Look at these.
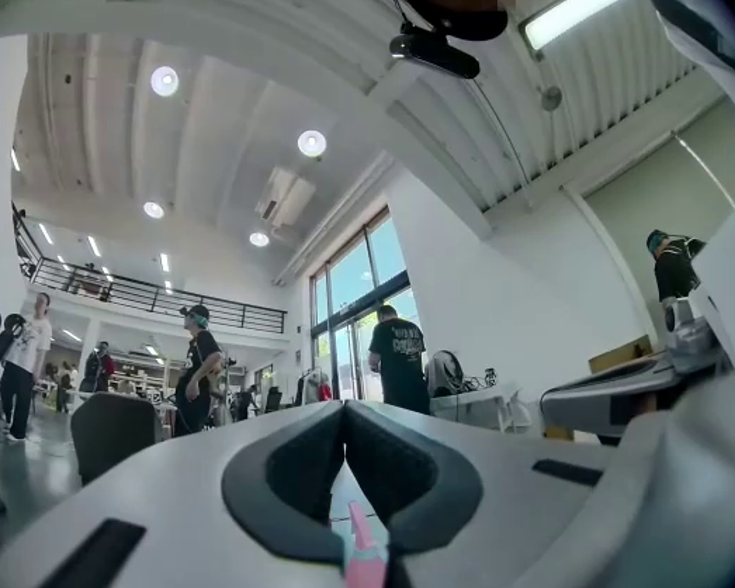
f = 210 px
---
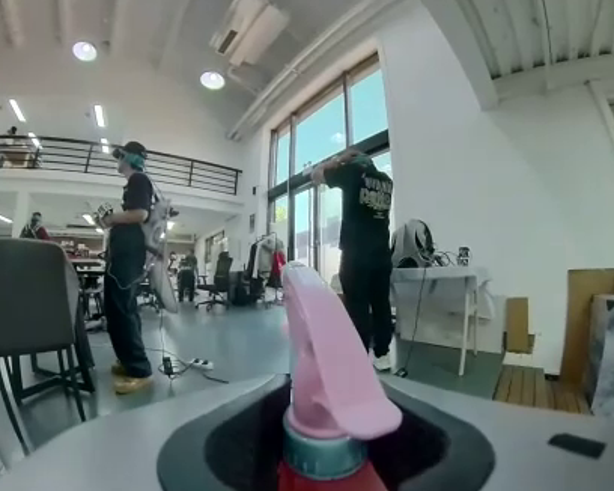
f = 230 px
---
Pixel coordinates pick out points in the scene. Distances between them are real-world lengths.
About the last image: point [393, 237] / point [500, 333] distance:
4.2 ft
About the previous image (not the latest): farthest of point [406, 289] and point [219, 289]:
point [219, 289]
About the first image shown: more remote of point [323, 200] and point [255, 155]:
point [323, 200]
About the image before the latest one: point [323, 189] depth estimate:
16.5 ft
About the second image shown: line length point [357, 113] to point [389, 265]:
10.7 ft
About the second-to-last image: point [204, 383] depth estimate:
4.0 ft
